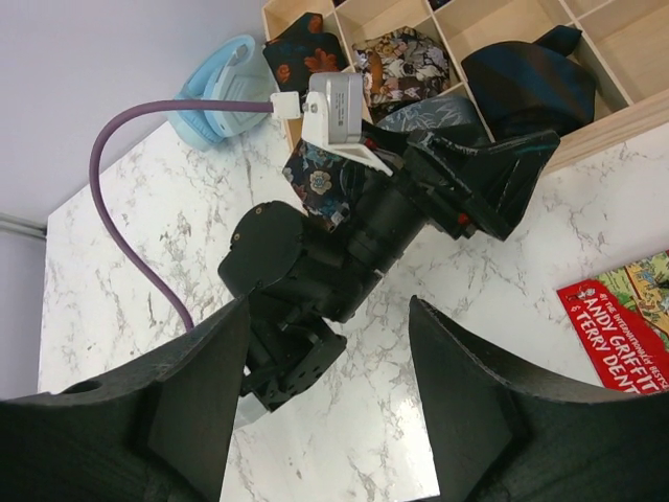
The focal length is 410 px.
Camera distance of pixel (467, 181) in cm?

25.0

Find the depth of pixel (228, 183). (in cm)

65.1

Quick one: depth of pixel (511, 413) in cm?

6.5

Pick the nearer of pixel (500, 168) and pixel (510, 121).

pixel (500, 168)

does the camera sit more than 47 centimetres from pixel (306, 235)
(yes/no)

no

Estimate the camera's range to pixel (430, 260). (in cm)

44.8

